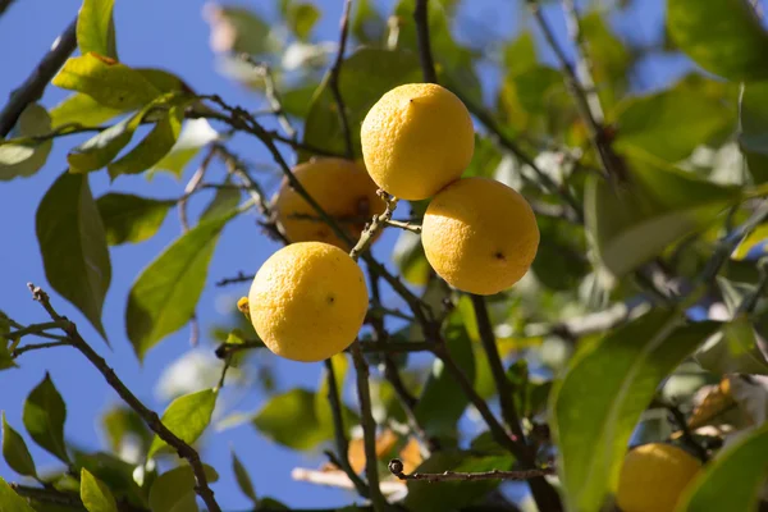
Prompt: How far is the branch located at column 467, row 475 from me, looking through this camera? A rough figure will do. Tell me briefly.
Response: 67 centimetres, roughly.

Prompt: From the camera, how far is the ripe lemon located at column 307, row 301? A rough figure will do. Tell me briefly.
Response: Close to 63 centimetres.

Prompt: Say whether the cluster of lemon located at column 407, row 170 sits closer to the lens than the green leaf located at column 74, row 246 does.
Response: yes

